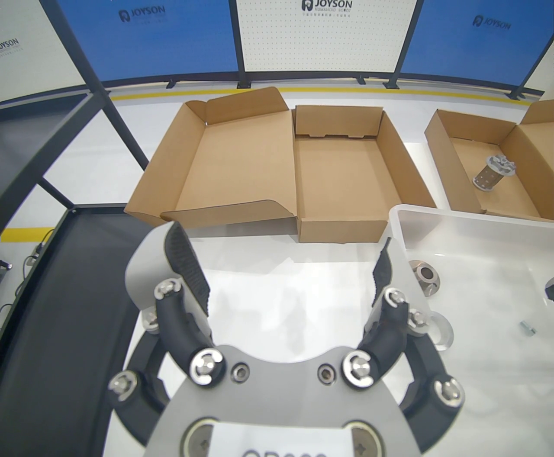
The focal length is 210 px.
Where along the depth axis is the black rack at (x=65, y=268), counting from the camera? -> Its depth is about 53.6 centimetres.
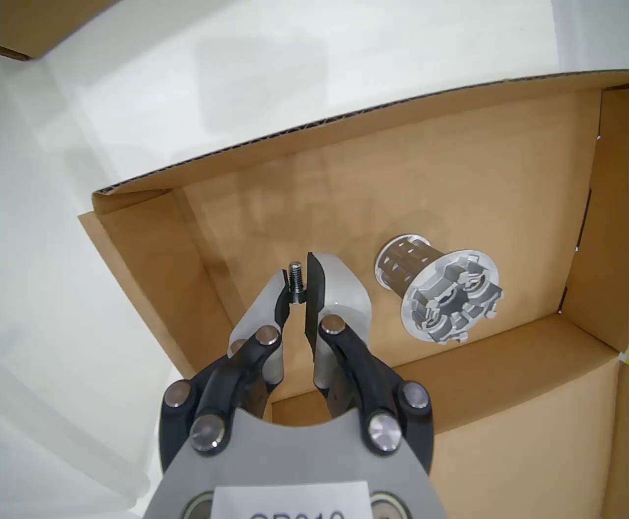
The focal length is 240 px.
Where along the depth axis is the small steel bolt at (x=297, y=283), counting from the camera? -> Its depth is about 11.7 centimetres.
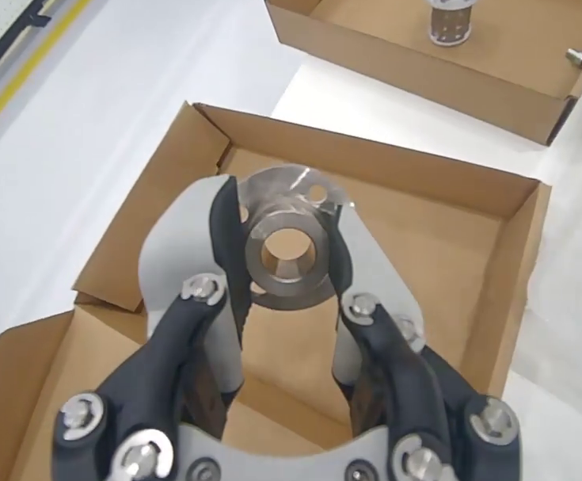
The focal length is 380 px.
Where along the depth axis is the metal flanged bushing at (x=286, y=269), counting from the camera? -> Its depth is about 14.1 centimetres.
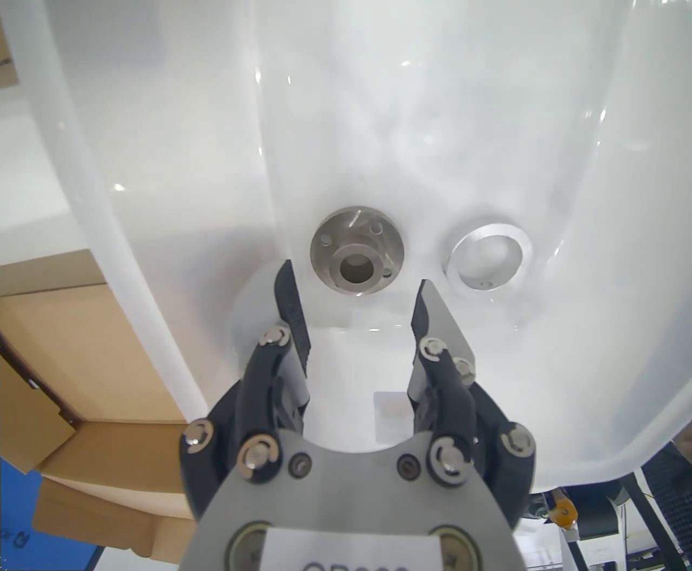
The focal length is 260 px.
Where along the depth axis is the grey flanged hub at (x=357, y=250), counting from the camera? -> Its depth is about 14.6 centimetres.
